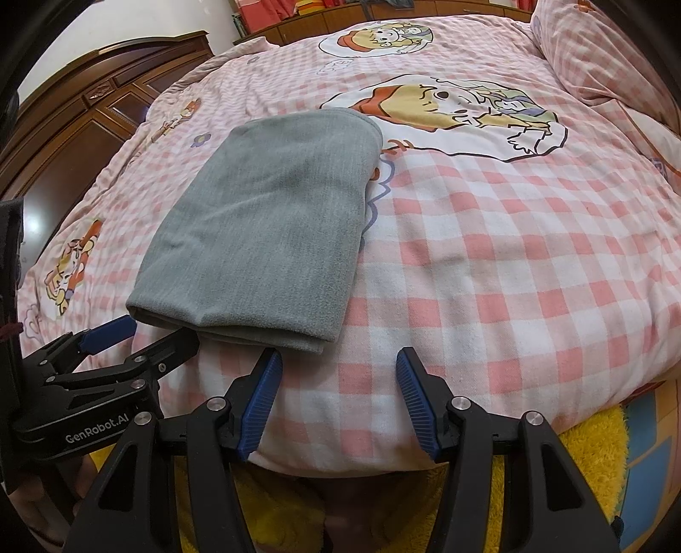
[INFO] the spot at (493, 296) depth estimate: 11.7 centimeters.
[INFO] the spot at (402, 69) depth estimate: 34.5 centimeters.
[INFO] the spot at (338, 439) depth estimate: 11.8 centimeters.
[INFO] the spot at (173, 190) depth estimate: 29.0 centimeters.
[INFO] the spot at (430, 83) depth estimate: 28.8 centimeters.
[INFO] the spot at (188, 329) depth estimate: 13.7 centimeters.
